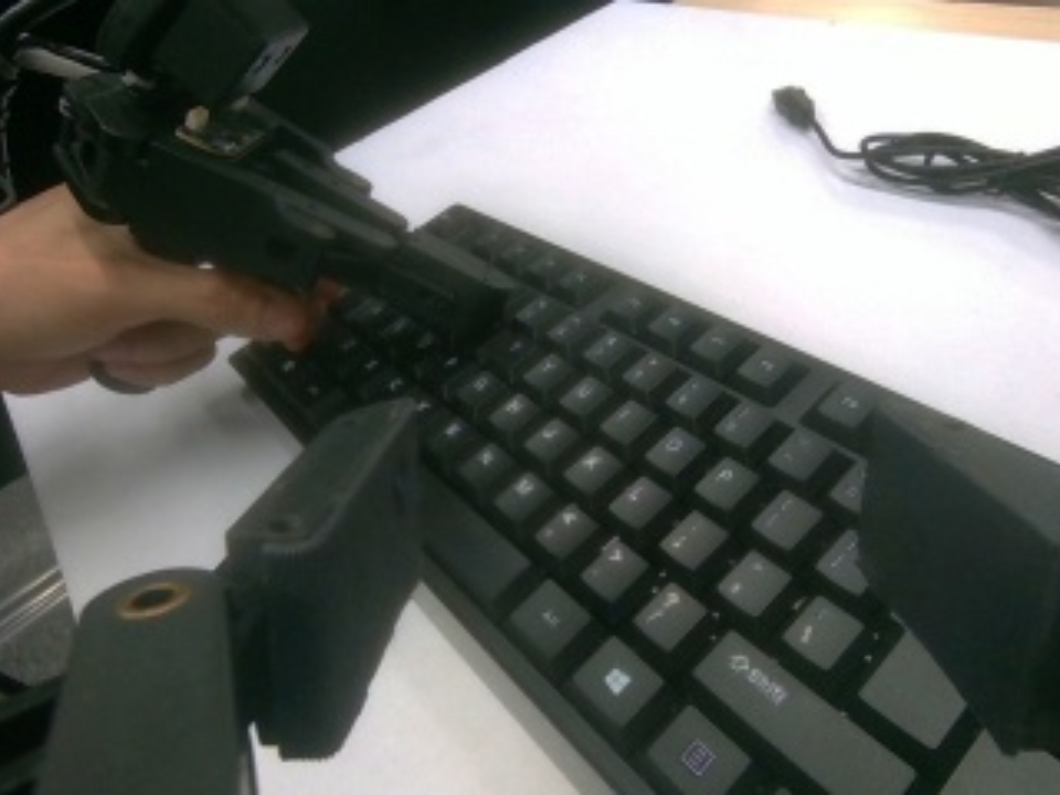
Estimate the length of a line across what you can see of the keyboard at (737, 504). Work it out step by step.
True size: about 12.3 cm
Endpoints: (528, 692), (871, 385)
Size in pixels = sqrt((871 - 528)^2 + (692 - 385)^2) = 460 px
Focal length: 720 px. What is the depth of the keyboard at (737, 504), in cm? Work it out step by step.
Distance from the camera = focal length * true size / size in pixels = 720 * 12.3 / 460 = 19.3 cm
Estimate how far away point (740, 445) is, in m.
0.199
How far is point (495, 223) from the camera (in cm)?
32.2
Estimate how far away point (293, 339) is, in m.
0.256
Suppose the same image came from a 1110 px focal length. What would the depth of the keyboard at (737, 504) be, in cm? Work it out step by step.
Distance from the camera = focal length * true size / size in pixels = 1110 * 12.3 / 460 = 29.7 cm
